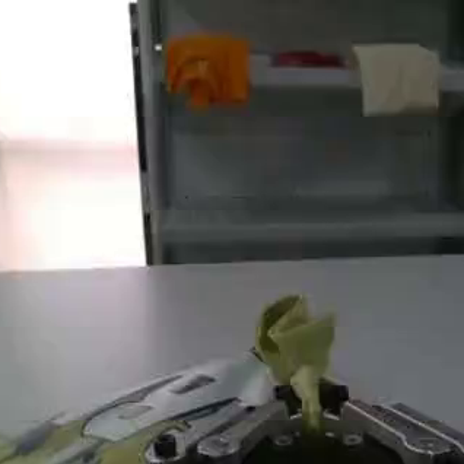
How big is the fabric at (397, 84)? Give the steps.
Real span ≈ 15.4 cm
Endpoints: (397, 44), (397, 113)
Span in the image = 113 - 44 = 69 px
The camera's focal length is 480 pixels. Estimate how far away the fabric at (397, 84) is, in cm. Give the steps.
Depth = focal length * real span / span in the image = 480 * 15.4 / 69 = 107.1 cm
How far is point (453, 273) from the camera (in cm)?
60.0
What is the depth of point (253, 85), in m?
1.113
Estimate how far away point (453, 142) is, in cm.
151.8
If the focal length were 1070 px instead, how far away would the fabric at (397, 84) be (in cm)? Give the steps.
Depth = focal length * real span / span in the image = 1070 * 15.4 / 69 = 238.8 cm
